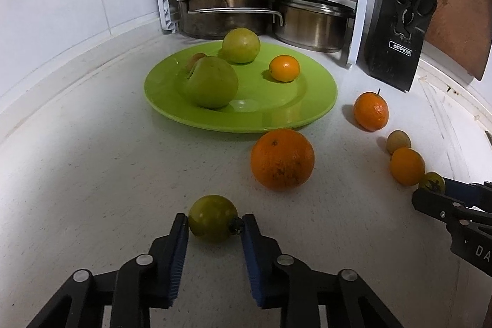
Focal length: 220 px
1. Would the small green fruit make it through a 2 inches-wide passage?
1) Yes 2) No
1) Yes
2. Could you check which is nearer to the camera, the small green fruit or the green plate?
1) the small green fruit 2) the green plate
1) the small green fruit
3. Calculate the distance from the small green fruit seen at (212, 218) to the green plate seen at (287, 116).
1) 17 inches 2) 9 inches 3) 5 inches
3) 5 inches
